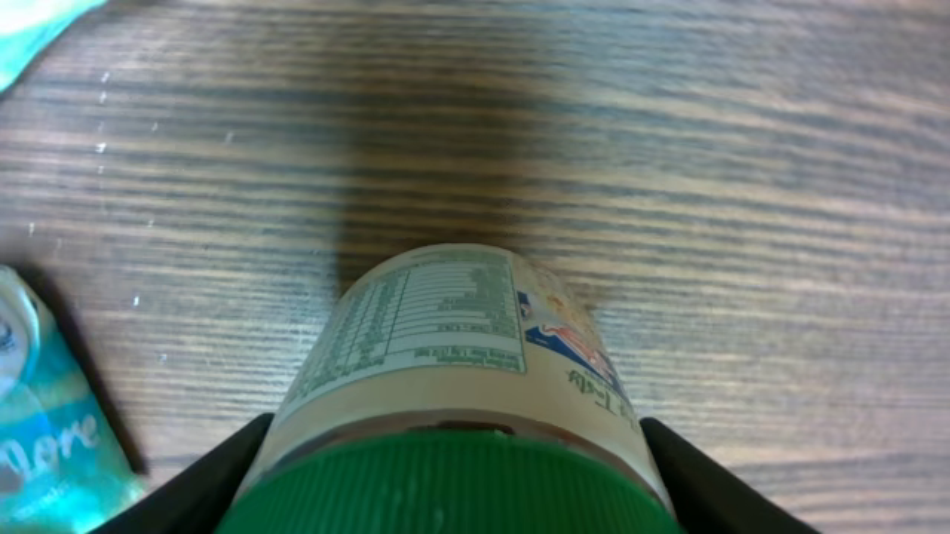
Where do I need to move, side to side and up and down, to be pointing at the green-lidded jar at (456,429) in centimeters?
Answer:
left 0.1 cm, then up 2.8 cm
please estimate depth for the green-lidded jar at (456,429)
Measure in centimeters.
Answer:
5.9 cm
How close are the fingertips to the ribbed green lid at (440,481), distance-wise in centimeters?
Answer:
4.3 cm
